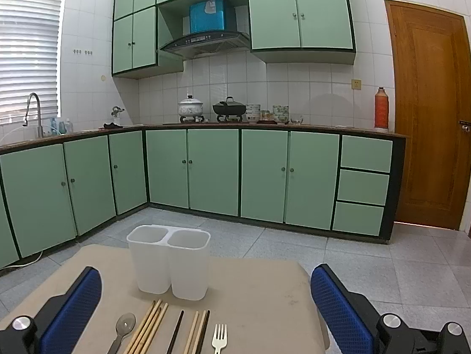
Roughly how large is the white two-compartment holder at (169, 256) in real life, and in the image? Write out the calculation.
True span ≈ 13.9 cm
Opposite edges: (132, 259), (208, 265)
Span in the image = √((208 - 132)² + (265 - 259)²) = 76 px
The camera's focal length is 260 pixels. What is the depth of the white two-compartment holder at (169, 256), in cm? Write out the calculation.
Depth = focal length · true span / span in the image = 260 · 13.9 / 76 = 47.6 cm
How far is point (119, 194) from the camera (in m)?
2.077
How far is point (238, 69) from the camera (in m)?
2.224
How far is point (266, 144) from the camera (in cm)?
176.2
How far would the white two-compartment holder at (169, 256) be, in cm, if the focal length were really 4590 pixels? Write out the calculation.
Depth = focal length · true span / span in the image = 4590 · 13.9 / 76 = 839.5 cm
